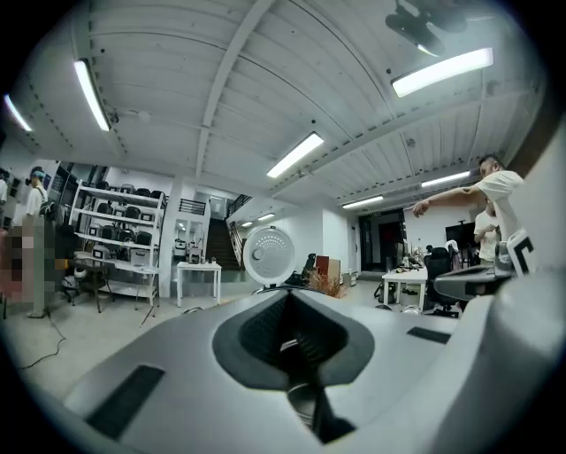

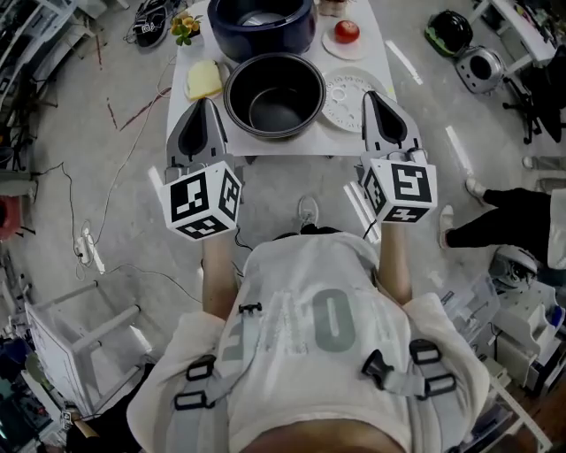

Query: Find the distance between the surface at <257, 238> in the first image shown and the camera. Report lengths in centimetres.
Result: 57
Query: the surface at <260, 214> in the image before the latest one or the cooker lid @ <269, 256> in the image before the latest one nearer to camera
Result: cooker lid @ <269, 256> in the image before the latest one
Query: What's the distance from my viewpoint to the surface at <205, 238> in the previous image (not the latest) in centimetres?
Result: 447
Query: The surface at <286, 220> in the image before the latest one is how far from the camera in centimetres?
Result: 493
